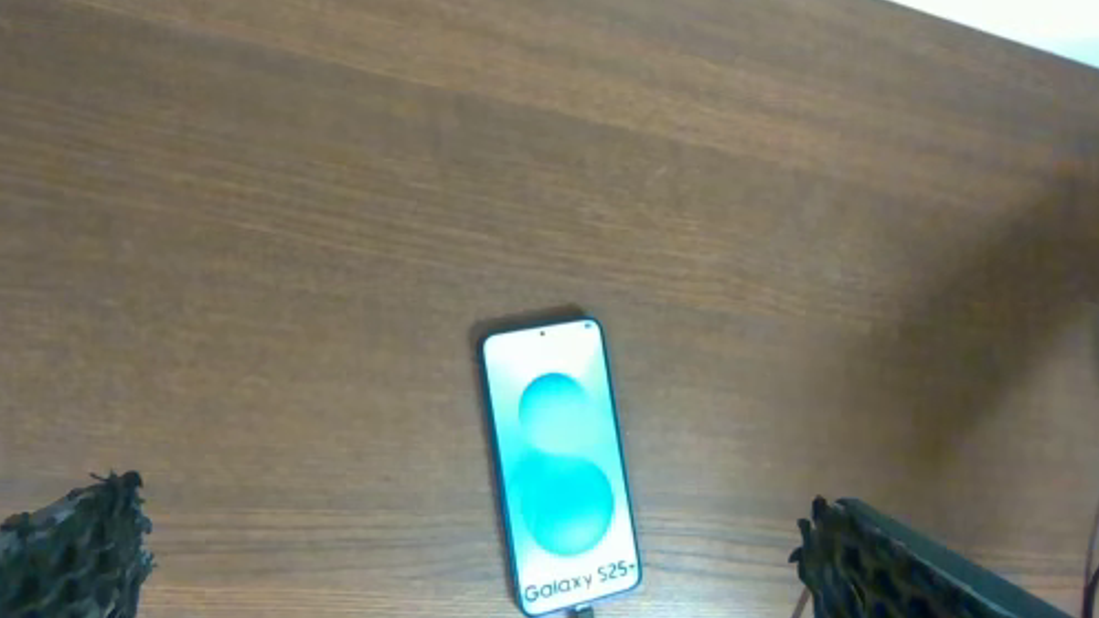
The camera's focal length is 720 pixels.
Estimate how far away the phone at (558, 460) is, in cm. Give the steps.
Physical span: about 15.8 cm
Opposite edges: (536, 324), (582, 603)
Span in the image = sqrt((582 - 536)^2 + (603 - 324)^2) = 283 px
Distance from the camera = focal length * physical span / span in the image = 720 * 15.8 / 283 = 40.2 cm
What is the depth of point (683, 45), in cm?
47.4
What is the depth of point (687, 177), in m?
0.463
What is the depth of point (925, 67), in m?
0.540
